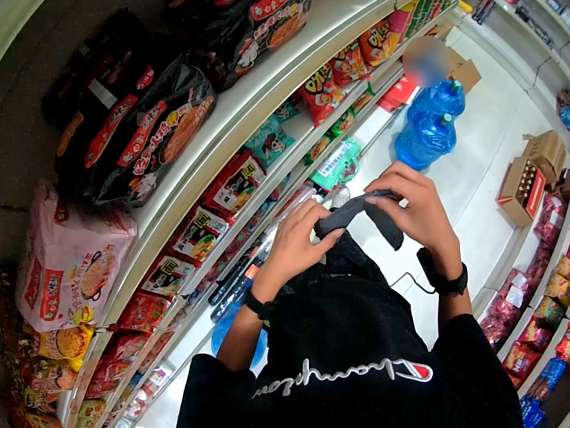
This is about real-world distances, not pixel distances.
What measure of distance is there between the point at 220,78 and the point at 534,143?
72.40 inches

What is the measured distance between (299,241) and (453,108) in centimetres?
108.8

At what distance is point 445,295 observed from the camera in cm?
31.0

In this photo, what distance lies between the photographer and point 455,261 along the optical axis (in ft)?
0.950

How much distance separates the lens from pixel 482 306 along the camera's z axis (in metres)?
0.987

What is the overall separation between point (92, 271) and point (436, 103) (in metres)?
1.330

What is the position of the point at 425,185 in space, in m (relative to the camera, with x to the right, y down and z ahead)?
(0.173, -0.037, 0.279)

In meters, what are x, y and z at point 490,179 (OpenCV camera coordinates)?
(1.229, -0.229, 1.153)

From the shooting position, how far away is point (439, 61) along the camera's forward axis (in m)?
1.020

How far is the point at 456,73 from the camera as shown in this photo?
103.5 centimetres

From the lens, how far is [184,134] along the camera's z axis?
320 millimetres

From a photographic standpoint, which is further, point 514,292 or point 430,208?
point 514,292

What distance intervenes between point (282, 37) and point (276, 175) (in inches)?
15.87

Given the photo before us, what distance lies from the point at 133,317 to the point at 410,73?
1568 mm

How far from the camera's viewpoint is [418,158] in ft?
3.579

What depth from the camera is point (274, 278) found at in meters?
0.380

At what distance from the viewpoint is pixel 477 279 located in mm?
1235

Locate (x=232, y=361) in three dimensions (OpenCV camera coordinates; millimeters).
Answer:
(-93, 248, 371)

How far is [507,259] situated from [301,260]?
1.366 m
